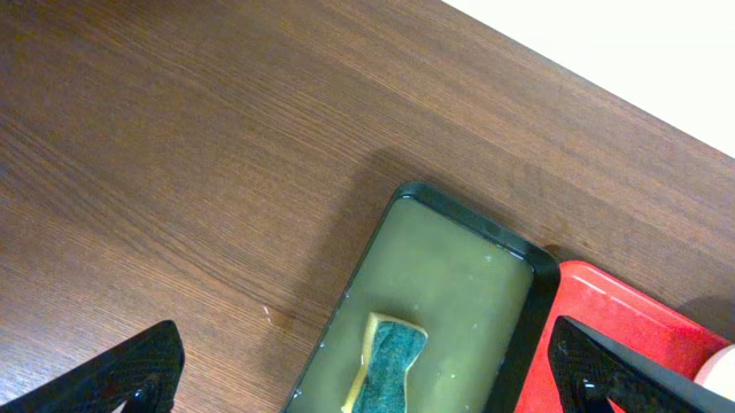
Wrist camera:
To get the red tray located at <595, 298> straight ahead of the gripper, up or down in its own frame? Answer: Down
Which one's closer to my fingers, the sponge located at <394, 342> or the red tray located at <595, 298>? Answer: The sponge
